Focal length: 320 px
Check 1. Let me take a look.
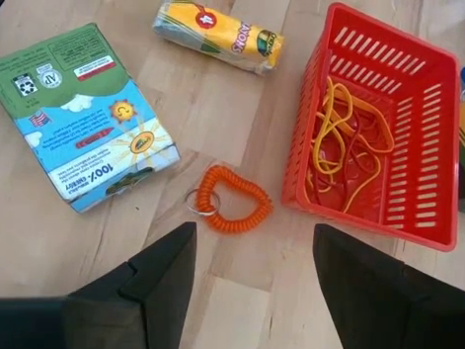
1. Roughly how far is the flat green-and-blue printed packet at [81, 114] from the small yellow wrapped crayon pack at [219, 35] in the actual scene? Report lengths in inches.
~4.4 inches.
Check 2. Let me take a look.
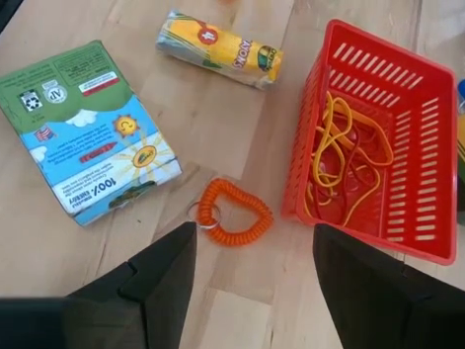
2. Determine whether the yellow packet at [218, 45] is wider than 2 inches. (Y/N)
N.
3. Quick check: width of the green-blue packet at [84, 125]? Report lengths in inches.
~2.9 inches.
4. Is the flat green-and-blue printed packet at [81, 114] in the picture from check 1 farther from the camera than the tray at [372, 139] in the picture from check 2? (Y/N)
N.
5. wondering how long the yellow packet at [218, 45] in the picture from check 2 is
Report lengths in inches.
~3.6 inches.
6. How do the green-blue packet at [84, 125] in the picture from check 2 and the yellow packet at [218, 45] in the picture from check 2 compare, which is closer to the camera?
The green-blue packet.
